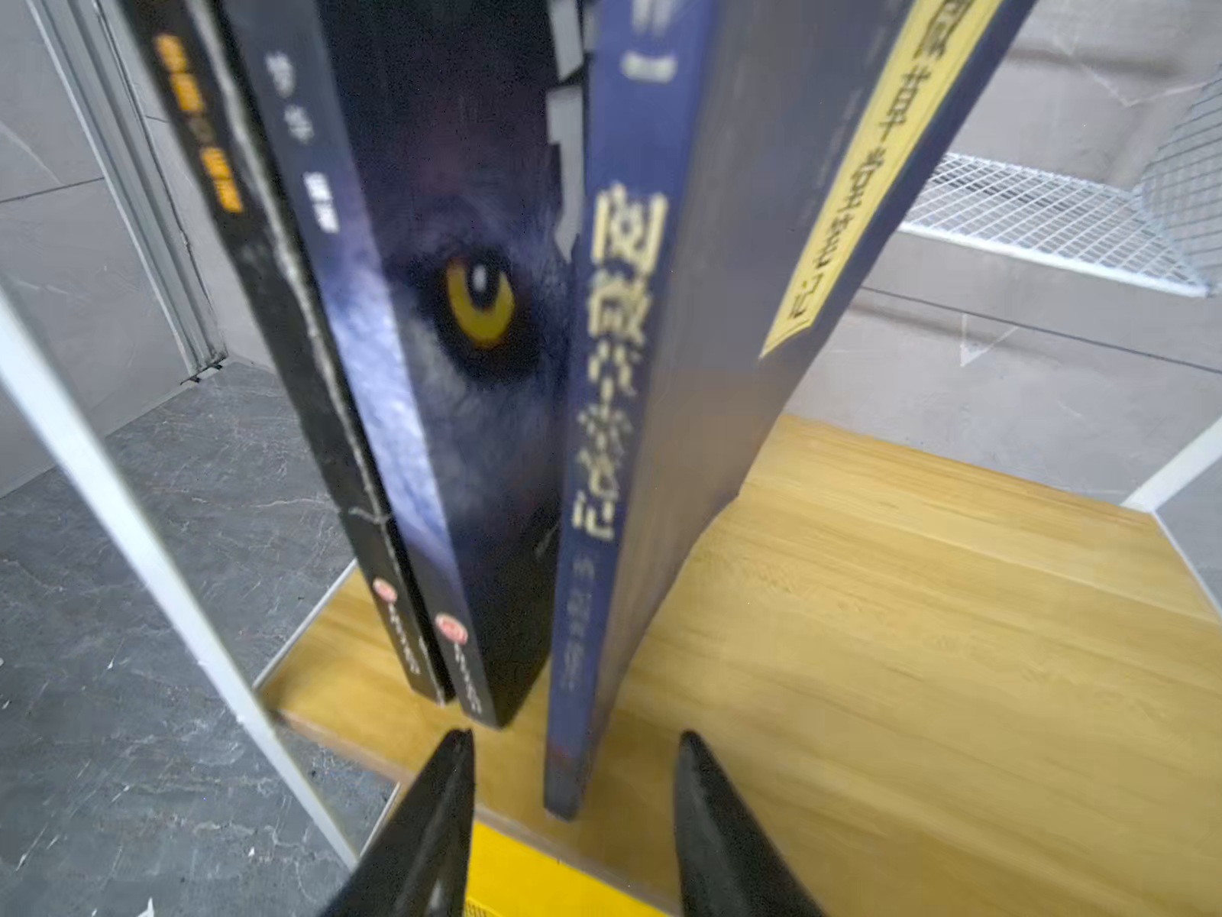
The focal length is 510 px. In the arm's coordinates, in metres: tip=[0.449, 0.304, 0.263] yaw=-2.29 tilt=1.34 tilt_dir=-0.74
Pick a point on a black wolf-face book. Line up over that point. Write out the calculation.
Black wolf-face book: at (457, 334)
Where the gripper would land: (555, 801)
Offset right in the picture ≈ -0.023 m
Offset up in the picture ≈ 0.037 m
Picture right, in the arm's axes = (cos(yaw), sin(yaw)) = (cos(-2.29), sin(-2.29)) = (-0.659, -0.752)
Picture up, in the arm's axes = (-sin(yaw), cos(yaw)) = (0.752, -0.659)
Move = offset right × picture right + offset up × picture up = -0.023 × (-0.659, -0.752) + 0.037 × (0.752, -0.659) = (0.043, -0.007) m
Goal = tip + move = (0.449, 0.304) + (0.043, -0.007) = (0.492, 0.297) m
Length of the move = √(0.043² + (-0.007)²) = 0.044 m
Lined up already (within 0.02 m)? 0.044 ≥ 0.02, so no
